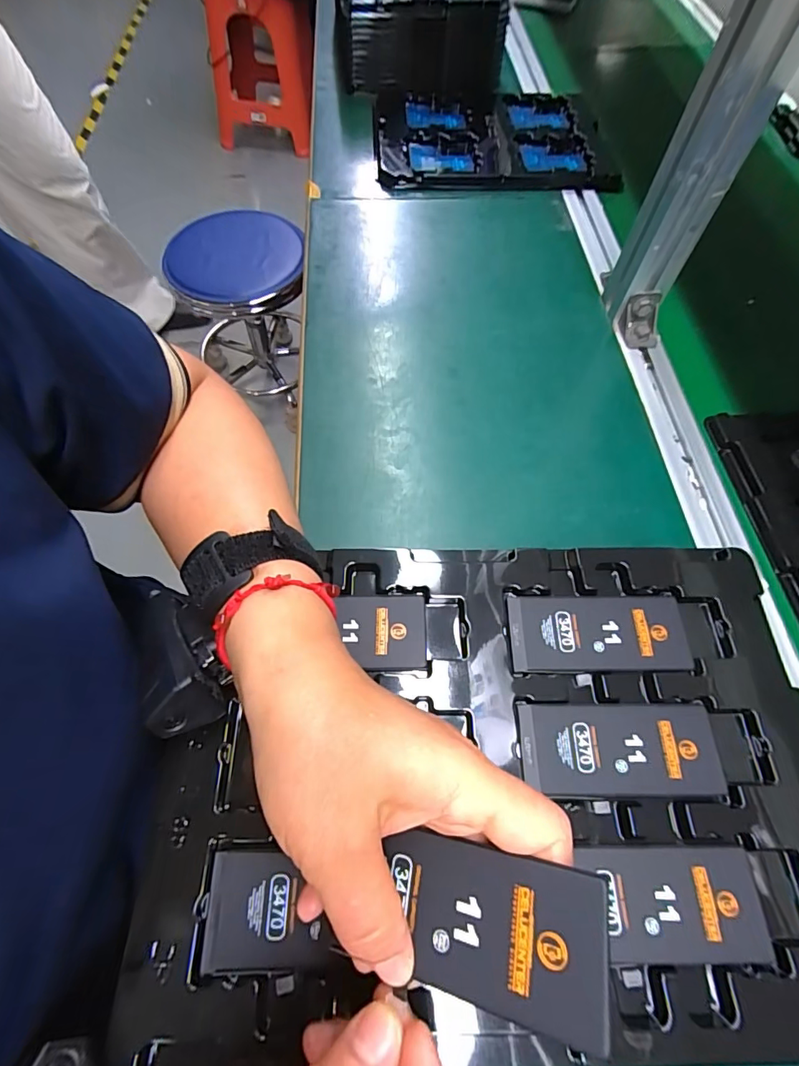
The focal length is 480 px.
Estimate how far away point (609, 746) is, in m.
0.243
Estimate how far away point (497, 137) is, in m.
0.609
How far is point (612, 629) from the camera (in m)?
0.270
